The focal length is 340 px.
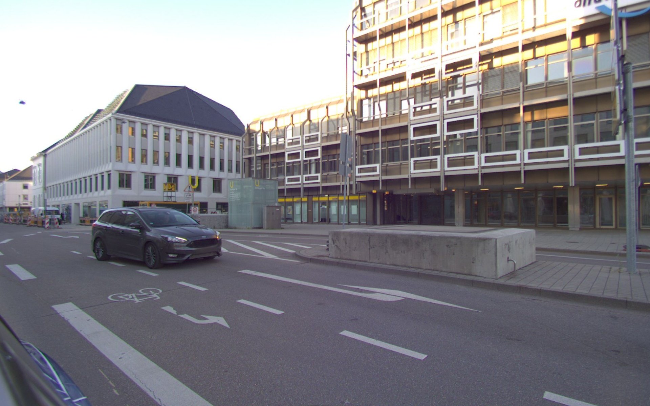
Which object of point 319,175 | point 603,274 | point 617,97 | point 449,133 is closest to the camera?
point 603,274

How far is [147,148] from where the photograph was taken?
43.6 metres

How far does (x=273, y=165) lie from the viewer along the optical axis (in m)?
41.6

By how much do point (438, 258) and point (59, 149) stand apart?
71249 mm

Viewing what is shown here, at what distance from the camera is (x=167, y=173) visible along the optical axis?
45.2 m

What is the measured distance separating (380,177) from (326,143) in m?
9.94

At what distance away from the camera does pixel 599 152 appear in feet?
65.0

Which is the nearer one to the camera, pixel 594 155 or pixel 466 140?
pixel 594 155

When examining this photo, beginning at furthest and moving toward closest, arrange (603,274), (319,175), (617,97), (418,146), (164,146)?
(164,146) > (319,175) > (418,146) > (617,97) > (603,274)

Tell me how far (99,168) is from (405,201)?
3893cm

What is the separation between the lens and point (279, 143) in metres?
38.4

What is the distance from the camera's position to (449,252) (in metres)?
6.44

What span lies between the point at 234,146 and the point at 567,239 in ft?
148

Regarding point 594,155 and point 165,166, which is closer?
point 594,155

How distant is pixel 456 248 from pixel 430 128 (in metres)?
21.4

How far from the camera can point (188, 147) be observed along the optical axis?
47810mm

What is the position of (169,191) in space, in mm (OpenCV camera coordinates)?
(-17735, -1197, 39705)

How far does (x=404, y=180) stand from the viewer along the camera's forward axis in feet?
89.2

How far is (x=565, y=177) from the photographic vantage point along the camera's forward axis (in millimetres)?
20776

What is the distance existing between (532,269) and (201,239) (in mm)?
7618

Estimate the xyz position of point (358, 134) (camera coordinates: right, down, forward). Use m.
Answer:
(3.33, -5.71, 29.65)

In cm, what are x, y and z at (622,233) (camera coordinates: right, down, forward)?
(1787, 185, 1998)
